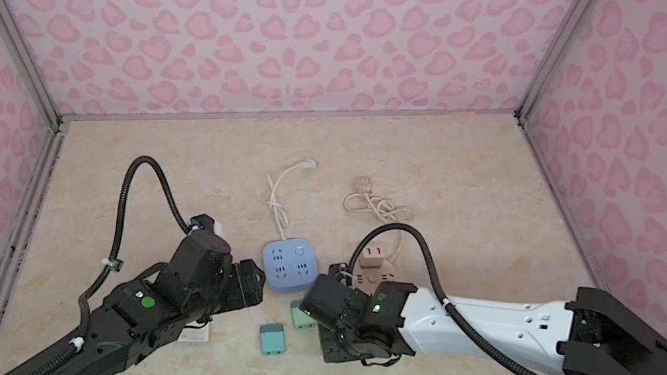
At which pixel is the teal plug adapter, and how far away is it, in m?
(273, 338), 0.862 m
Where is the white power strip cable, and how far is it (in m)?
(307, 164), 1.112 m
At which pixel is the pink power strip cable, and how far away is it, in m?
(359, 192), 1.056 m
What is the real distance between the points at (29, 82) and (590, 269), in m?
1.289
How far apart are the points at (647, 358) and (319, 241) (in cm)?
59.8
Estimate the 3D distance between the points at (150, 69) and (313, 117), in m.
0.409
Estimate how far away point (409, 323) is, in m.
0.571
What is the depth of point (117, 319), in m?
0.550
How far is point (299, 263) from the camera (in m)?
0.941
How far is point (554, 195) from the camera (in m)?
1.129
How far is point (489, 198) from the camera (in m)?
1.075
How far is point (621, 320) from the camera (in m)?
0.469
